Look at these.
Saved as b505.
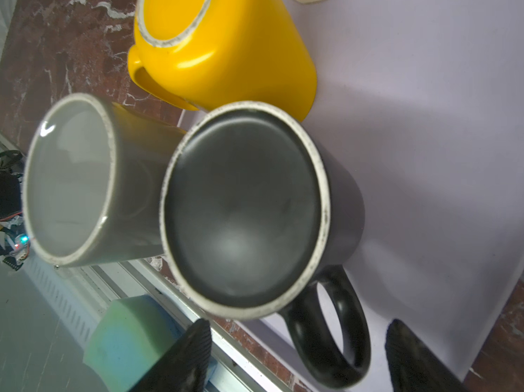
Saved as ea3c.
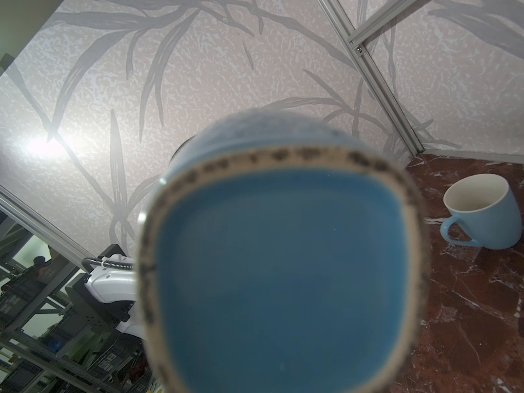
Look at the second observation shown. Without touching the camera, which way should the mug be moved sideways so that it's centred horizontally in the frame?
left
